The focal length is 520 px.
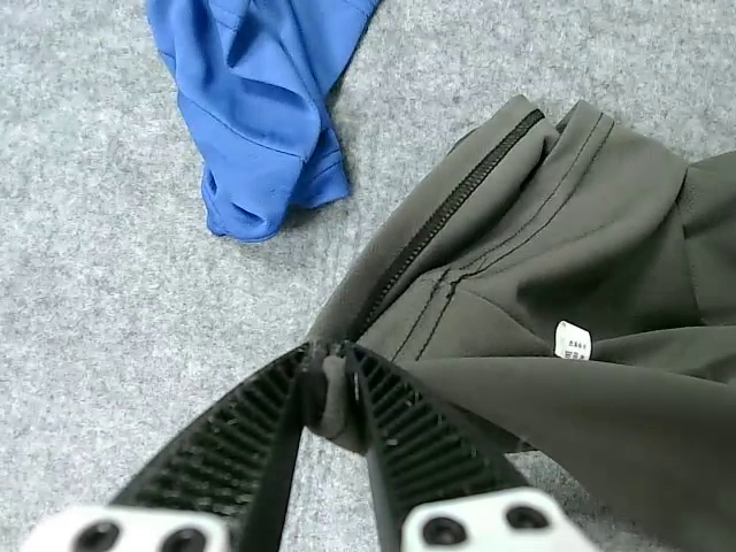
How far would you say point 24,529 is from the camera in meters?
0.312

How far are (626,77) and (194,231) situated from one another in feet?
0.772

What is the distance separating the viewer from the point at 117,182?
1.011ft

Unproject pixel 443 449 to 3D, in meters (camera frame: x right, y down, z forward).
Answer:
(0.016, 0.032, 0.094)

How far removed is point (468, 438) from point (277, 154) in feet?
0.605

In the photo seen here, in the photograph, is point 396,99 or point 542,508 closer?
point 542,508

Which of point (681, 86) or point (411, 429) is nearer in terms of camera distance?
point (411, 429)

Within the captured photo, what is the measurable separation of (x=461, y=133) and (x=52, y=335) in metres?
0.261

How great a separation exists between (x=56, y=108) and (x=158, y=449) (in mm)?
212

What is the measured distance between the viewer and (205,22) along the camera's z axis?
0.267 meters

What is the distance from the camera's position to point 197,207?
29.8 cm

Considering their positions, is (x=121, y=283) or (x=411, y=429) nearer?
(x=411, y=429)

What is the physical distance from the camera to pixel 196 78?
0.849 ft

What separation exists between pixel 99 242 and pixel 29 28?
144 millimetres

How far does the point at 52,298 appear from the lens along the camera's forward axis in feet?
1.029

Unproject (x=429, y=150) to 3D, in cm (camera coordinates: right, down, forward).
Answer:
(3.9, -6.2, 26.9)

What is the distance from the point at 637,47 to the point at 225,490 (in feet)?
0.877

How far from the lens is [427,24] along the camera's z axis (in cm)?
27.0

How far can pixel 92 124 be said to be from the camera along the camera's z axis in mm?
313

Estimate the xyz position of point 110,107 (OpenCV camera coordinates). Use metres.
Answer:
(-0.143, -0.097, 0.311)

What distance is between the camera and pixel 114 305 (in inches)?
12.01
